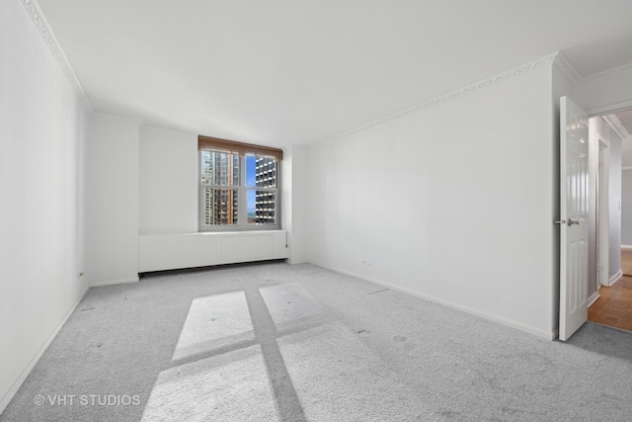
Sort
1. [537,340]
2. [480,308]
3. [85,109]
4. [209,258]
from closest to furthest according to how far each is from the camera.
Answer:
[537,340], [480,308], [85,109], [209,258]

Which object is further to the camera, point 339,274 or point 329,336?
point 339,274

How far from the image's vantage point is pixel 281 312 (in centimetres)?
287

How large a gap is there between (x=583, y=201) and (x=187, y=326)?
404 cm

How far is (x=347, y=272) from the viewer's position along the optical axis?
4.57 meters

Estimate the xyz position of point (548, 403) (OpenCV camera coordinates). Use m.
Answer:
(1.33, 1.10, 1.51)

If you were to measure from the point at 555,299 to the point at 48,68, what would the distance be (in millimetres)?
4712

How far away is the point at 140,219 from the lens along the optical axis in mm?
4422

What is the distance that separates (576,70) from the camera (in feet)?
8.22

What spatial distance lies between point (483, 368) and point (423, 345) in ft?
1.41

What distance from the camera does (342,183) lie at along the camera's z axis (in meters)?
4.66

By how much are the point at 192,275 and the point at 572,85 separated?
217 inches

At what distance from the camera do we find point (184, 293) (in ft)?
11.6

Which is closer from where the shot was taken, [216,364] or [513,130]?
[216,364]

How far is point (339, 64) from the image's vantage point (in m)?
2.48

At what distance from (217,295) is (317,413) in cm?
241

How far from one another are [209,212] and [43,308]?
3187 millimetres

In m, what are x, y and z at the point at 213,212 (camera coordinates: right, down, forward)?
(-2.01, 0.04, 5.23)

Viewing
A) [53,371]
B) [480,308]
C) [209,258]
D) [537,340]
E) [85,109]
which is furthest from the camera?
[209,258]

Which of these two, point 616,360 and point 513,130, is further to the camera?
point 513,130

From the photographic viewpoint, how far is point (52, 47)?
2.19 metres

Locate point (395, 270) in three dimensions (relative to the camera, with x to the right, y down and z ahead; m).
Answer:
(1.10, 0.82, 3.69)

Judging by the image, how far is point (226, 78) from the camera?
8.93ft
